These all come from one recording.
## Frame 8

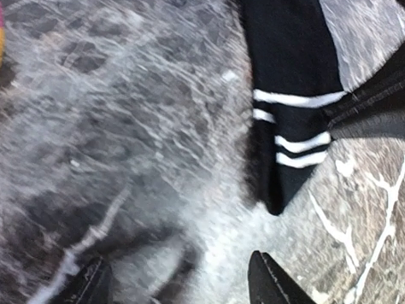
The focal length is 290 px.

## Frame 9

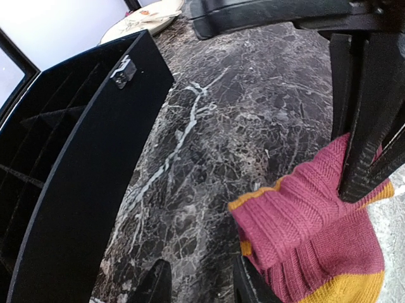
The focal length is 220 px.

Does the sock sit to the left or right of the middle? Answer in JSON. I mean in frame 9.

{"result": "right"}

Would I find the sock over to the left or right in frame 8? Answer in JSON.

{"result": "right"}

